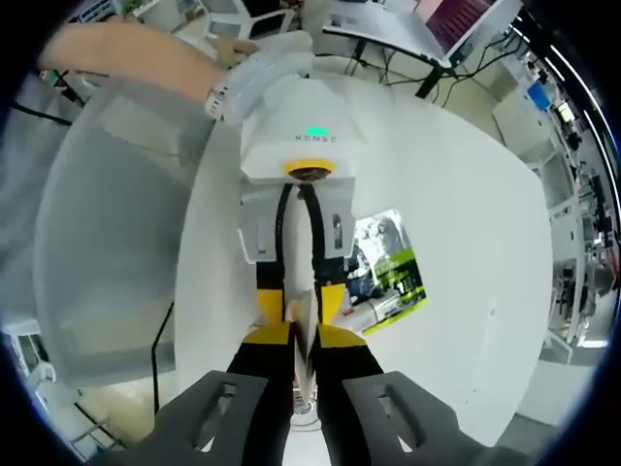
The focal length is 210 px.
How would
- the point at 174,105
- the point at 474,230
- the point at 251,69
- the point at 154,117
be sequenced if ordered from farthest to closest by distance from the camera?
the point at 474,230 > the point at 174,105 > the point at 154,117 > the point at 251,69

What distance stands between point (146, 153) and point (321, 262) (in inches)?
12.14

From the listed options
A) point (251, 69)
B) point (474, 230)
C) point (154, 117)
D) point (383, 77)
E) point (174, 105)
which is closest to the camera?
point (251, 69)

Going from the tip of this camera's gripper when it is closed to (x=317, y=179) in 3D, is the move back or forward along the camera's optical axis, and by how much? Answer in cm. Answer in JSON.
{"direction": "back", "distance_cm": 1.9}

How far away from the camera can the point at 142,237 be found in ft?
0.81

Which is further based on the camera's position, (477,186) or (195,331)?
(477,186)

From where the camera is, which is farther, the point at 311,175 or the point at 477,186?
the point at 477,186

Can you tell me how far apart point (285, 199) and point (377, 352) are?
258 millimetres

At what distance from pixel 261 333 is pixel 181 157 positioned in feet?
1.07

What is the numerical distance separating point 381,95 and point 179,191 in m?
0.44

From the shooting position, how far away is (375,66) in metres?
1.31

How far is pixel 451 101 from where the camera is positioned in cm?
138.8

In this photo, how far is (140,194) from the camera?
0.24 meters

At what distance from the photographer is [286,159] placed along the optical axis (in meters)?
0.09

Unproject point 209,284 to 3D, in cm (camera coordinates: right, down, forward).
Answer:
(-13.5, 7.0, 25.4)

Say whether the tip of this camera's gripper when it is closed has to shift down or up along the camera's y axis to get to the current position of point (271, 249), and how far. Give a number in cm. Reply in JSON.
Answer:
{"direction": "up", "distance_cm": 4.4}

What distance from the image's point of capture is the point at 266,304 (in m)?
0.15

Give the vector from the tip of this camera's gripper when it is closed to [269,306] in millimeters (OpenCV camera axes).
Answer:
(-41, 2, 26)

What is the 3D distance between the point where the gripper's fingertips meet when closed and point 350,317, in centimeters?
12.3

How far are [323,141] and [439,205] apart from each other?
318 millimetres

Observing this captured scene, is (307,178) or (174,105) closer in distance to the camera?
(307,178)

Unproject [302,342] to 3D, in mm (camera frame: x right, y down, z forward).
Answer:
(-3, 58, 99)

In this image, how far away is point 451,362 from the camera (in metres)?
0.26

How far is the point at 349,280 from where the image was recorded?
0.27 meters

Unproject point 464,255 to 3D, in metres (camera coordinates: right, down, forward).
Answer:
(0.288, 0.040, 0.296)

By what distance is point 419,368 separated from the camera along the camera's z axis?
0.25m

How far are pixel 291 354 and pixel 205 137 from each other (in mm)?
357
